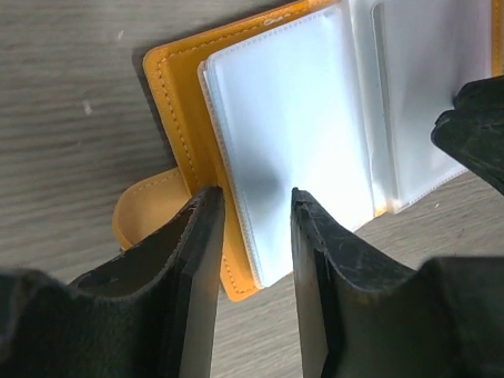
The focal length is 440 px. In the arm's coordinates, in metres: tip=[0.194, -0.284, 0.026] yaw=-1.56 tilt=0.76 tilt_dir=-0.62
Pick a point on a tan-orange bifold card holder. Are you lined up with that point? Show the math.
Tan-orange bifold card holder: at (192, 83)
Spot straight below the gripper: (251, 198)
Error right in the image ≈ -0.018 m
Error up in the image ≈ 0.040 m
Image right, in the arm's axes = (cos(yaw), sin(yaw)) = (cos(-1.56), sin(-1.56)) = (0.011, -1.000)
Image up, in the arm's axes = (-sin(yaw), cos(yaw)) = (1.000, 0.011)
Move = error right × image right + error up × image up = -0.018 × (0.011, -1.000) + 0.040 × (1.000, 0.011) = (0.040, 0.018) m
Target = tip + move = (0.194, -0.284) + (0.040, 0.018) = (0.234, -0.266) m
Length of the move = √(0.040² + 0.018²) = 0.044 m
Lined up (within 0.02 m)? 0.044 ≥ 0.02, so no
